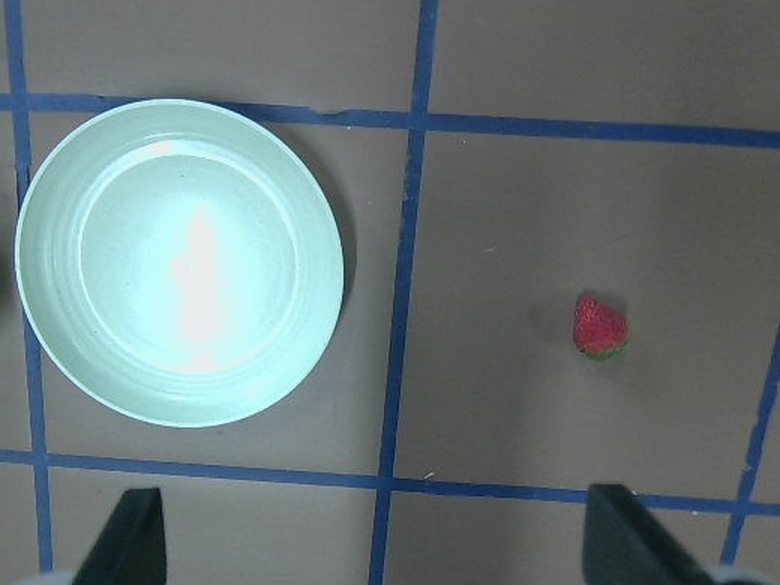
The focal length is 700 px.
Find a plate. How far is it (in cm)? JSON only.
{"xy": [179, 258], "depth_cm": 43.3}
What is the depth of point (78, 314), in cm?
43.9
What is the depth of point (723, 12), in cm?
38.8
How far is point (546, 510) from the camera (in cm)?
47.7
